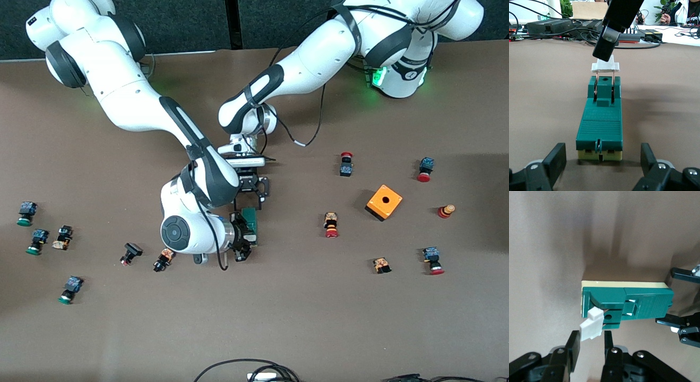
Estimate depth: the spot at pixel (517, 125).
20.2 centimetres
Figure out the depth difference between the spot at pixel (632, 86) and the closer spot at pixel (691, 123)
9.1 centimetres
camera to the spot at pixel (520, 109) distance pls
23.2 centimetres
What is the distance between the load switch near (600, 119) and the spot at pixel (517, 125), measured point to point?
11.4 centimetres
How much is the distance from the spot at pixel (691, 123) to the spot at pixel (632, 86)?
12.3 centimetres
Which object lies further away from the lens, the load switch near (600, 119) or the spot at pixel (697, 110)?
The spot at pixel (697, 110)
